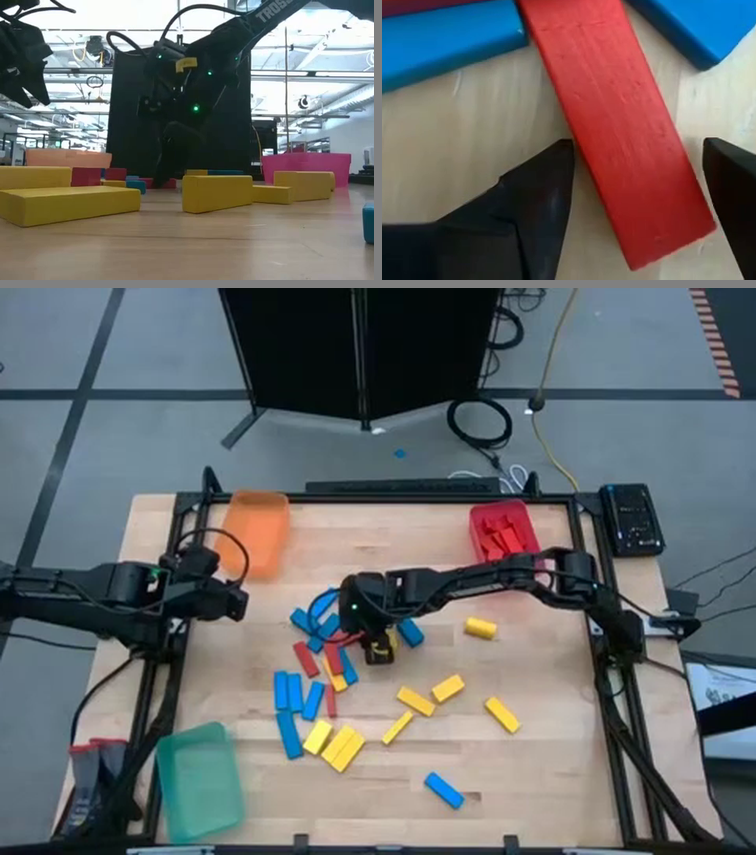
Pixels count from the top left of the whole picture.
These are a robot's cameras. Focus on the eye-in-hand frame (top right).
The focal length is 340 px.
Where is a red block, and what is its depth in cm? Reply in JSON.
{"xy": [620, 149], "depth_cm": 9.9}
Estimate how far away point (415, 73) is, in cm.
9.8
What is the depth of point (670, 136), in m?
0.101
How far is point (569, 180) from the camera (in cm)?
10.3
